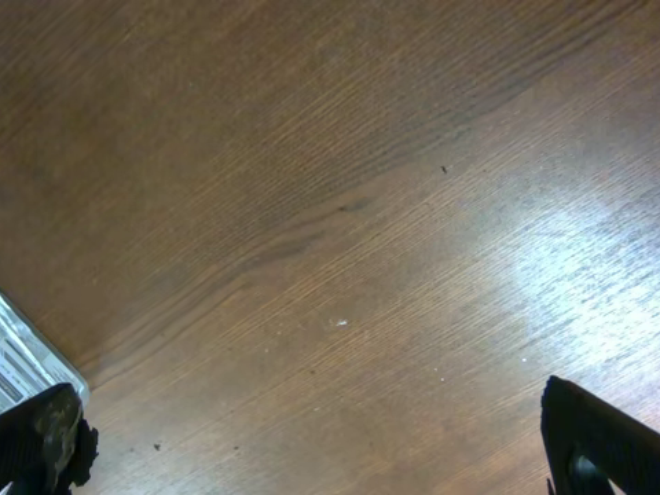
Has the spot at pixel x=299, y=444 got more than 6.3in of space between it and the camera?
Yep
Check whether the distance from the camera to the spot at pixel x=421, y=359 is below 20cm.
Nope
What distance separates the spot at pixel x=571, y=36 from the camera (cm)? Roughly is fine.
27cm
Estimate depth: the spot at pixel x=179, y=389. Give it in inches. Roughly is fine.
13in
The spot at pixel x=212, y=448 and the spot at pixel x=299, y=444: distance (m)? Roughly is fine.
0.07m
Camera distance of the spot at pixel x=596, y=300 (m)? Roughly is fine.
0.32m
